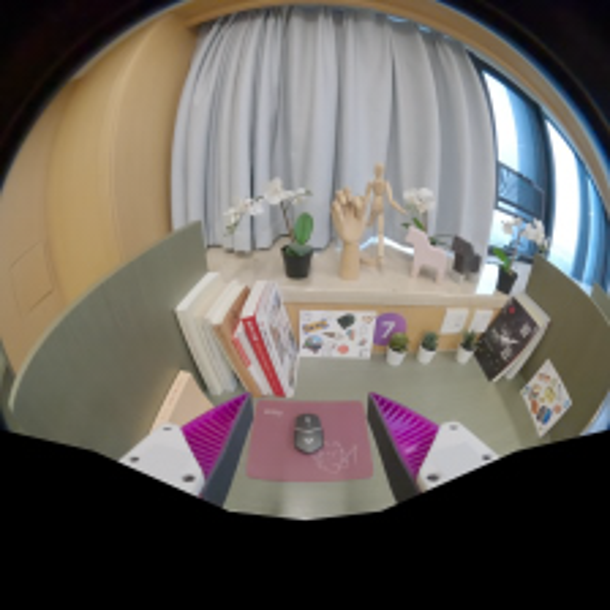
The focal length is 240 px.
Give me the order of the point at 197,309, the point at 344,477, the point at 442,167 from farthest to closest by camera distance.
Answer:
1. the point at 442,167
2. the point at 197,309
3. the point at 344,477

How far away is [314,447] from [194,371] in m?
0.33

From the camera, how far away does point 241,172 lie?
0.69 meters

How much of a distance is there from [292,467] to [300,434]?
0.08m

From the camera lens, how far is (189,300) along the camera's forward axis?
0.46m

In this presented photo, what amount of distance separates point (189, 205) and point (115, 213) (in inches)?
13.03

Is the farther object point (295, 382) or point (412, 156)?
point (412, 156)

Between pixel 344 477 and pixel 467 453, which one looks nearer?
pixel 467 453

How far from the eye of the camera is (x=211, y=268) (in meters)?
0.76

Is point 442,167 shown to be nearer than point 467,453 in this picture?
No

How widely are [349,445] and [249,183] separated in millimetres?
830

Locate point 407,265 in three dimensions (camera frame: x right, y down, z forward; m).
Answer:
(0.356, -0.136, 0.775)

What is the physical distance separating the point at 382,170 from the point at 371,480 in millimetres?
791

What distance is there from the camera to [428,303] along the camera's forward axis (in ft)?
2.03

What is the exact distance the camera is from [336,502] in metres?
0.34

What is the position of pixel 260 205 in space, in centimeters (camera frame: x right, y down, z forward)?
(-11.2, -24.4, 54.9)

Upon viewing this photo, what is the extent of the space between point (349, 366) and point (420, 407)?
0.24m

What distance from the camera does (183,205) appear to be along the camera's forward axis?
775mm

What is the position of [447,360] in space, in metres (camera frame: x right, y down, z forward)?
(0.465, 0.184, 0.661)

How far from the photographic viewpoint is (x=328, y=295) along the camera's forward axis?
624 millimetres

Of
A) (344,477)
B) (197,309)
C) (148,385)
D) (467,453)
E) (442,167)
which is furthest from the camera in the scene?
(442,167)

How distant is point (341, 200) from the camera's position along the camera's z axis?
0.55 m

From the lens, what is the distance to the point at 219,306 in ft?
1.64
